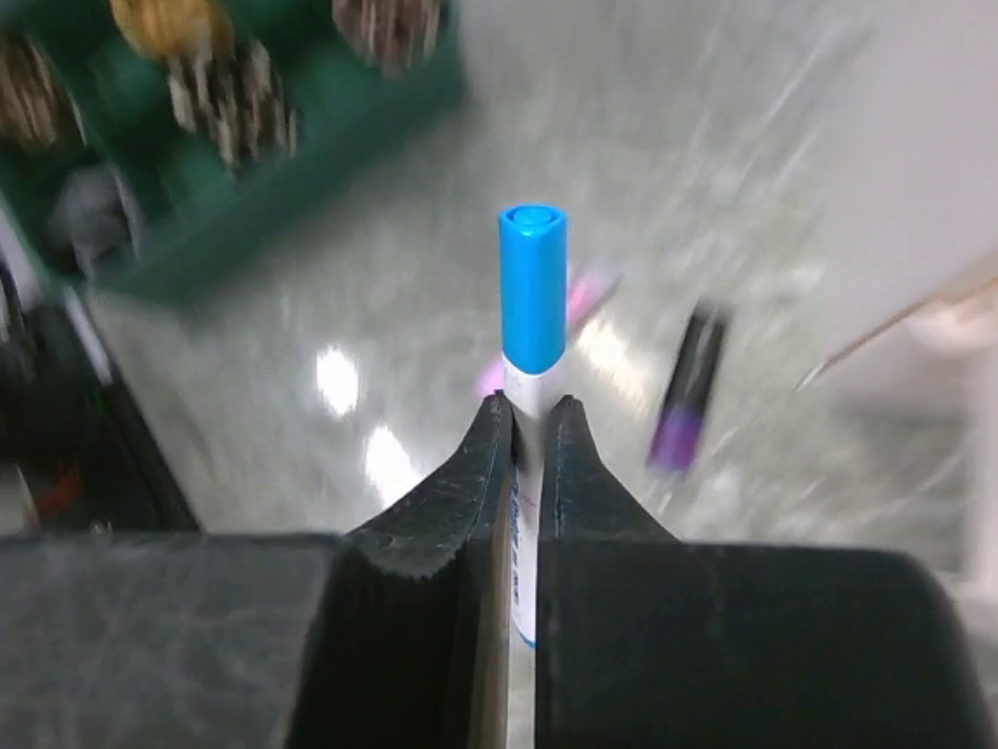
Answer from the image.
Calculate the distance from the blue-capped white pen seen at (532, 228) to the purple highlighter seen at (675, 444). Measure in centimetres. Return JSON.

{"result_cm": 31.1}

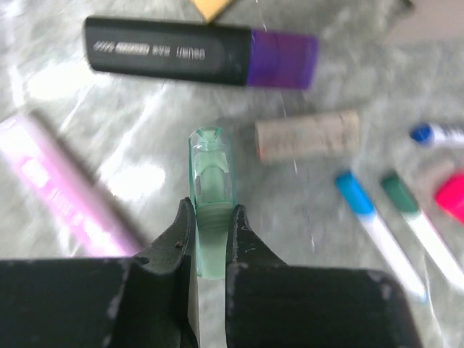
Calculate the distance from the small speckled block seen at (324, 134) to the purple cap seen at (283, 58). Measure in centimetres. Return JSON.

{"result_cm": 4.6}

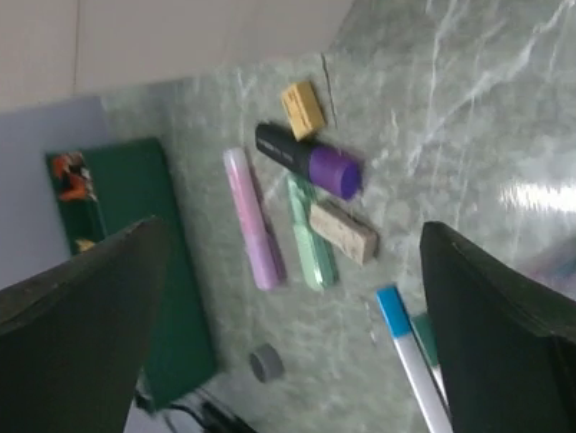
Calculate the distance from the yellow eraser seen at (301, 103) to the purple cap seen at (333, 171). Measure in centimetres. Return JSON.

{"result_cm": 4.9}

